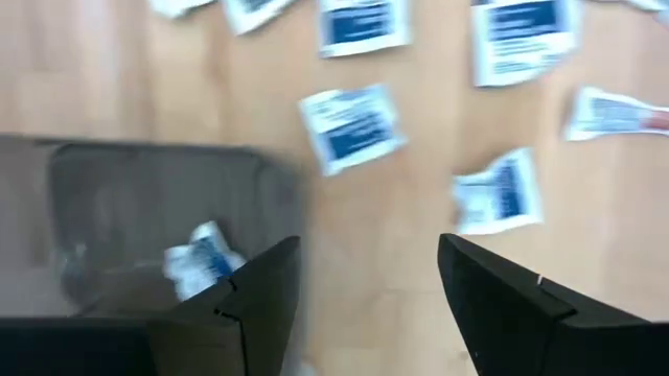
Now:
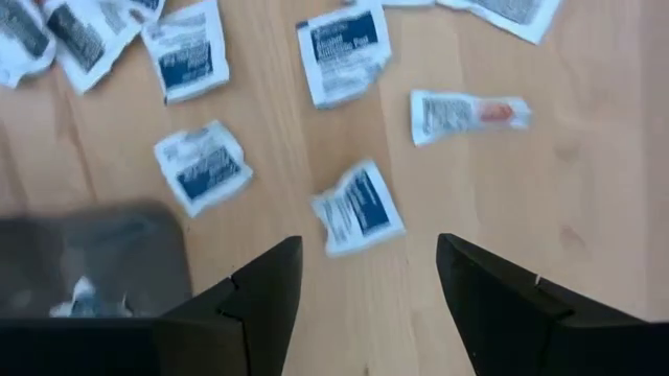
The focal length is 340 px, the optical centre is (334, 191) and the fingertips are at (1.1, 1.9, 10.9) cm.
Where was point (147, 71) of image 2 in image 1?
[309, 23]
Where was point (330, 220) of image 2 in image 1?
[469, 202]
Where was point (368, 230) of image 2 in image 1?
[506, 217]
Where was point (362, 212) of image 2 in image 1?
[503, 199]
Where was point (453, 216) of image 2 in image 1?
[592, 216]
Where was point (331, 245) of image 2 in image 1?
[464, 227]
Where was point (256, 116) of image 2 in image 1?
[417, 86]
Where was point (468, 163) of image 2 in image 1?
[620, 167]
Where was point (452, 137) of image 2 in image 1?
[610, 138]
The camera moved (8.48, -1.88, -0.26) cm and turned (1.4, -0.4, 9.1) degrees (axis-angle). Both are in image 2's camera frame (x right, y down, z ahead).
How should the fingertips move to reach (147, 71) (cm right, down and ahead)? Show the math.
In image 1: (309, 23)
Lens distortion: small
With the camera's turn undone = (309, 23) rotated by (-1.4, 0.4, -9.1) degrees = (286, 39)
Parallax in x = 286 - 147 = 139 px
Pixels from centre = 286 - 334 = -48 px
Depth = (focal length * move right - pixels from centre * move ahead) / parallax = (340 * 8.48 - (-48) * (-0.26)) / 139 = (2883.2 - 12.48) / 139 = 2870.72 / 139 = 20.7 cm
Right of the camera: about -11.6 cm
Down from the camera: about -7.3 cm
Offset = (right, down, depth) - fingertips = (-11.6, -7.3, 20.7) - (1.1, 1.9, 10.9) = (-12.7, -9.2, 9.8) cm
Would the fingertips close on that exact spot? no
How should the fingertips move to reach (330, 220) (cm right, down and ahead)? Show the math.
In image 1: (469, 202)
Lens distortion: small
With the camera's turn undone = (469, 202) rotated by (-1.4, 0.4, -9.1) degrees = (472, 189)
Parallax in x = 472 - 330 = 142 px
Pixels from centre = 472 - 334 = 138 px
Depth = (focal length * move right - pixels from centre * move ahead) / parallax = (340 * 8.48 - 138 * (-0.26)) / 142 = (2883.2 - (-35.88)) / 142 = 2919.08 / 142 = 20.6 cm
Right of the camera = (x - centre x) * depth / focal length = (330 - 334) * 20.6 / 340 = -0.2 cm
Down from the camera = (y - centre y) * depth / focal length = (220 - 191) * 20.6 / 340 = 1.8 cm
Offset = (right, down, depth) - fingertips = (-0.2, 1.8, 20.6) - (1.1, 1.9, 10.9) = (-1.3, -0.1, 9.7) cm
Would the fingertips close on that exact spot? no
